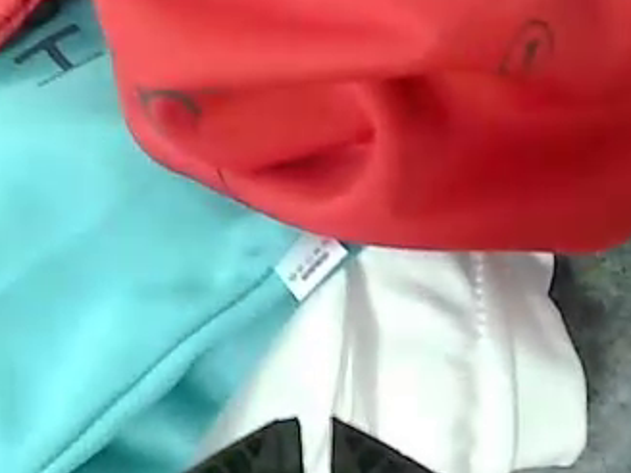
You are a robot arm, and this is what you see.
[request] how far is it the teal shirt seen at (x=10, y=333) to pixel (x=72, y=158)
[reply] Around 1.6 inches.
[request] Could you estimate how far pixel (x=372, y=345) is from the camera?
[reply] Around 7.7 inches.
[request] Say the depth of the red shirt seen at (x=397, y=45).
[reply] Around 5.6 inches.
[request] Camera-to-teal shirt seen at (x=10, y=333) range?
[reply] Around 7.1 inches.
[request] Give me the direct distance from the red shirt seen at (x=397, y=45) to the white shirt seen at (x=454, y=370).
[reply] Around 3.3 inches.
